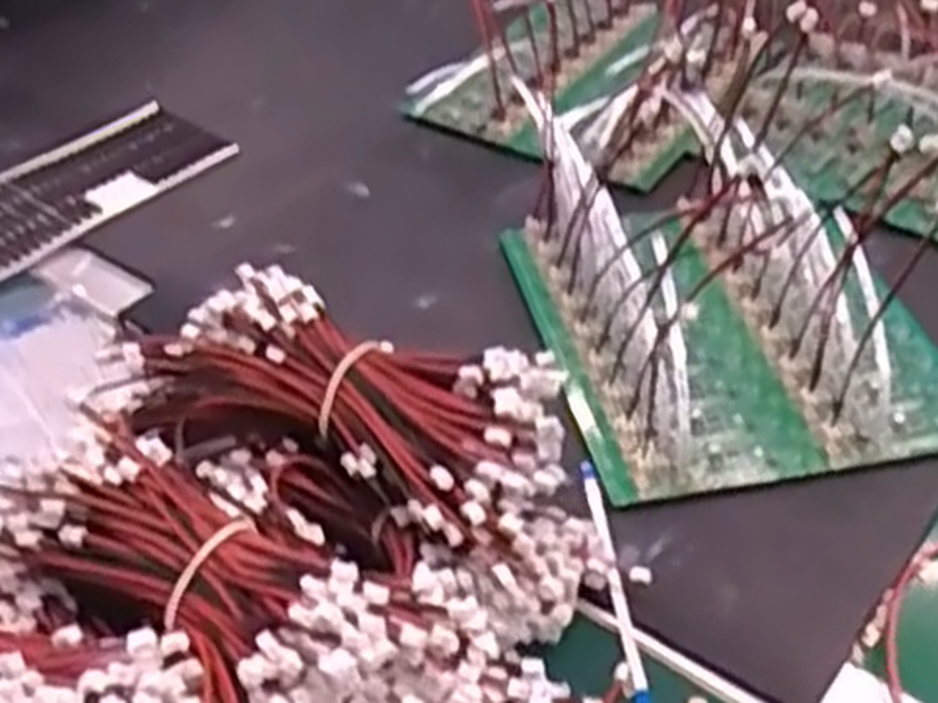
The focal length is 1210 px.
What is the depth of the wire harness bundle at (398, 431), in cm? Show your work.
Opposite edges: (146, 343), (605, 567)
Real size ≈ 19.7 cm
Apparent size = √((605 - 146)² + (567 - 343)²) = 511 px
Distance = focal length × real size / apparent size = 1210 × 19.7 / 511 = 46.6 cm
